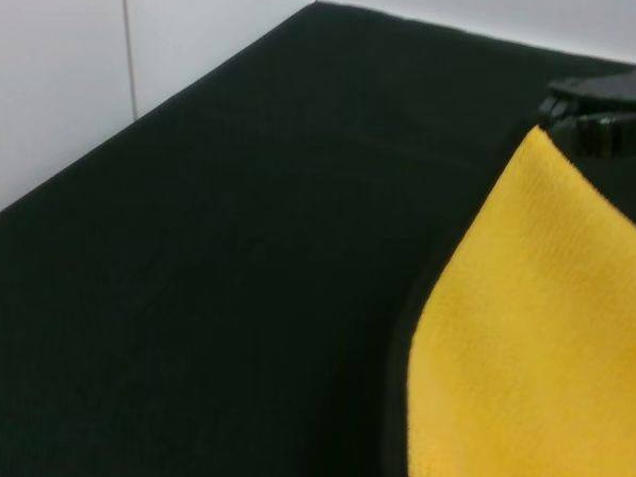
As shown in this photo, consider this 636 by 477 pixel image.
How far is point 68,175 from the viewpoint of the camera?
500 mm

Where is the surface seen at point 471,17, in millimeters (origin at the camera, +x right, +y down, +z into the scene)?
(199, -287, 856)

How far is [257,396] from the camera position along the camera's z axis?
344mm

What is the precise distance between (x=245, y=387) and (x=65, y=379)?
0.094m

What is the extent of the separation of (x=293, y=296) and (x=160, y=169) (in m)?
0.179

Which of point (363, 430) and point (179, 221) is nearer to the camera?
point (363, 430)

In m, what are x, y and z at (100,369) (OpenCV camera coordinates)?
(-0.117, 0.071, 0.349)

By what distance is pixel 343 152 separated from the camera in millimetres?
570

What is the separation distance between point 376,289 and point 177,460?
174mm

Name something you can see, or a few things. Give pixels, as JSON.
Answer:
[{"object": "towel", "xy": [540, 340]}]

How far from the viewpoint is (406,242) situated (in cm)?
47.1

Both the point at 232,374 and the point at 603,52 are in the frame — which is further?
the point at 603,52

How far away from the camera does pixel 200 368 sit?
356 millimetres

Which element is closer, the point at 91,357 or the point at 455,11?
the point at 91,357

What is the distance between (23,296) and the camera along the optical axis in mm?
387

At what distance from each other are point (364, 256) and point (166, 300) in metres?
0.140

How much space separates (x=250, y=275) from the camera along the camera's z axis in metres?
0.425

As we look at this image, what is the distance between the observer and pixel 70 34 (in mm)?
506
